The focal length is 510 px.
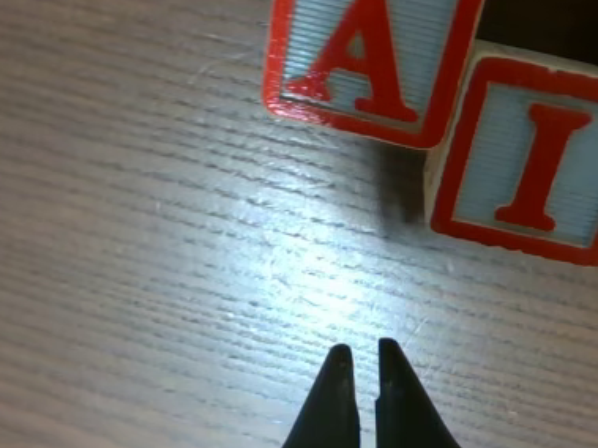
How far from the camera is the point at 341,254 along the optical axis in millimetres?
121

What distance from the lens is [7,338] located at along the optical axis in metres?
0.156

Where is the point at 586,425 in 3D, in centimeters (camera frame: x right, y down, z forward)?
(7.4, 5.2, 12.6)

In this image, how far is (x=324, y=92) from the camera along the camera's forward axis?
0.077m

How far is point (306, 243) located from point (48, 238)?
0.223 feet

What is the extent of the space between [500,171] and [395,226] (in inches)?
1.64

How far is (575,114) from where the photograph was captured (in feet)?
0.229

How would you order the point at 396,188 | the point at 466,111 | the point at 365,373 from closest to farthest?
the point at 466,111, the point at 396,188, the point at 365,373

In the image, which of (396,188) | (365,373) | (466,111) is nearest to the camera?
(466,111)

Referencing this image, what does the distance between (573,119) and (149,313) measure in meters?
0.113

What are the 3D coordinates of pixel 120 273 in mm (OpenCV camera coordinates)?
(-45, 13, 138)

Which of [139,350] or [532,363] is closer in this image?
[532,363]

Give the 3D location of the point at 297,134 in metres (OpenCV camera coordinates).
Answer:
(0.000, -0.020, 0.112)

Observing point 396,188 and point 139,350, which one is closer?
point 396,188

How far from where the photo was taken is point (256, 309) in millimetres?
133

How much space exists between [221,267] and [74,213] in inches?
1.54

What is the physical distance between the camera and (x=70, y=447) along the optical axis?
0.556ft

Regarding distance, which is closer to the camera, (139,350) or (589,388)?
(589,388)

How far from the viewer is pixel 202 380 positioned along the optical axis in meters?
0.147

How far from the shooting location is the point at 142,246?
13.3cm

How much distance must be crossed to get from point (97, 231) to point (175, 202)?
0.024 metres

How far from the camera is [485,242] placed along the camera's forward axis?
8.0 centimetres

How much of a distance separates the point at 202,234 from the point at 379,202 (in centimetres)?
4.4
